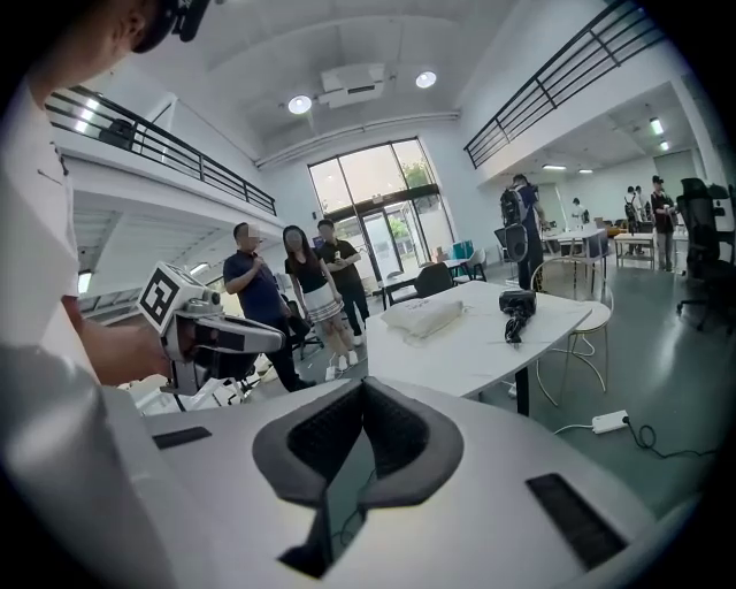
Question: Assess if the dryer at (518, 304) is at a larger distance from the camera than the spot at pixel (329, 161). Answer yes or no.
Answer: No.

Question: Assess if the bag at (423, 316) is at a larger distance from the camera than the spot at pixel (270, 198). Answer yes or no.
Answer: No.

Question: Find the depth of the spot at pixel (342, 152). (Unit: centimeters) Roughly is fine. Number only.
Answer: 447

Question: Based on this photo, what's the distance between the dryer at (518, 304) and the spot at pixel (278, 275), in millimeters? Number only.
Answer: 4749

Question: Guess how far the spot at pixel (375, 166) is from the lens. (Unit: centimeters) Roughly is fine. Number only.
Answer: 456

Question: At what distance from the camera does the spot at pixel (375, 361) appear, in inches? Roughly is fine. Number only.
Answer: 21

